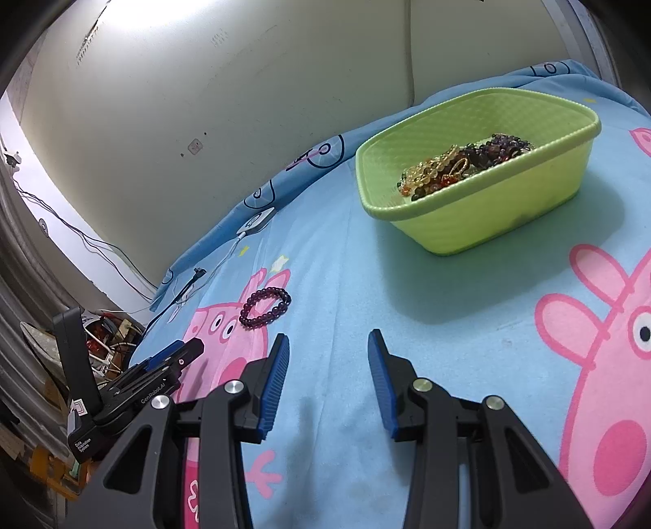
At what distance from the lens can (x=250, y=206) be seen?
1.482ft

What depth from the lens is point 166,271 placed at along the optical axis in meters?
0.661

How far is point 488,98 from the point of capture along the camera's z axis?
6.32 inches

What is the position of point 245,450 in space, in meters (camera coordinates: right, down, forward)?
(-0.055, 0.113, 0.131)

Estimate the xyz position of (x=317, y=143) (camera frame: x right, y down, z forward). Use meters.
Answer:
(-0.018, -0.227, 0.376)

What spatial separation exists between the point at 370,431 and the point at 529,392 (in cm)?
7.3

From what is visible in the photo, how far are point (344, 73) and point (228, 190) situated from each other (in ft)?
1.026

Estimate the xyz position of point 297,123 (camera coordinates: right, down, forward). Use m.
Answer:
(-0.051, -0.255, 0.353)

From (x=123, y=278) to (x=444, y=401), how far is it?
932mm

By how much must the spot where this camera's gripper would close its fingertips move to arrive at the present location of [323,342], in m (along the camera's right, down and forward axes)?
(-0.004, 0.005, 0.028)

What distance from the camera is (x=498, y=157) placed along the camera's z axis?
13.7cm

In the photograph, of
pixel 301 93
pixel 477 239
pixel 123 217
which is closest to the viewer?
pixel 477 239

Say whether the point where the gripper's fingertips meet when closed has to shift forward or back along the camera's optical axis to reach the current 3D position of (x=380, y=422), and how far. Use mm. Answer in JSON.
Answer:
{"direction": "back", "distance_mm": 29}

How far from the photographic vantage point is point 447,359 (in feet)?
0.335

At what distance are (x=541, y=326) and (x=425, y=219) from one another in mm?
75

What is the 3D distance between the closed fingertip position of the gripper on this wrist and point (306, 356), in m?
0.035

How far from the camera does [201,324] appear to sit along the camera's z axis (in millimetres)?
309

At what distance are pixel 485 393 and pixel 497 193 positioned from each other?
0.292 feet

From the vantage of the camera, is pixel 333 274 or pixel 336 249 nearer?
pixel 333 274

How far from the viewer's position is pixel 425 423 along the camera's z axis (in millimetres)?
60

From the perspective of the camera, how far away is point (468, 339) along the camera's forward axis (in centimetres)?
10.1

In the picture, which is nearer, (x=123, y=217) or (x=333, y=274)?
(x=333, y=274)

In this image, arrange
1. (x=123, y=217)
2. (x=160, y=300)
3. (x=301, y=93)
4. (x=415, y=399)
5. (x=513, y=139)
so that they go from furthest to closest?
(x=160, y=300), (x=123, y=217), (x=301, y=93), (x=513, y=139), (x=415, y=399)

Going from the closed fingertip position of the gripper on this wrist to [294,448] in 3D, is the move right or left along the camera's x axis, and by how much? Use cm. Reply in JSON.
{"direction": "left", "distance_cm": 1.9}

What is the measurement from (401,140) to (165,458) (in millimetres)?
280

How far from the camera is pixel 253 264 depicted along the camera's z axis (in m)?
0.327

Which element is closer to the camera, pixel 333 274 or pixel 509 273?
pixel 509 273
